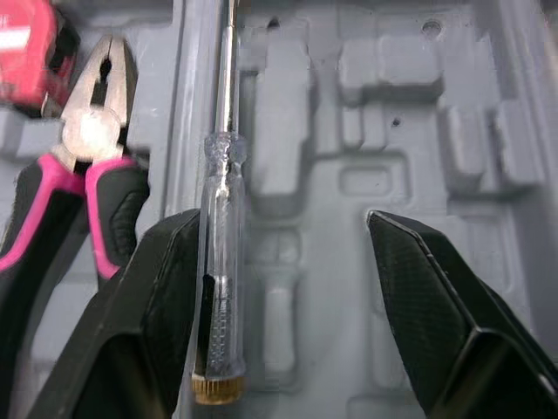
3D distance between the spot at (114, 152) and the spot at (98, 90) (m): 0.028
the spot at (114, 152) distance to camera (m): 0.124
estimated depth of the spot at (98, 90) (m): 0.131
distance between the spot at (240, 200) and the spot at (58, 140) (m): 0.078
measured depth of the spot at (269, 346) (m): 0.108
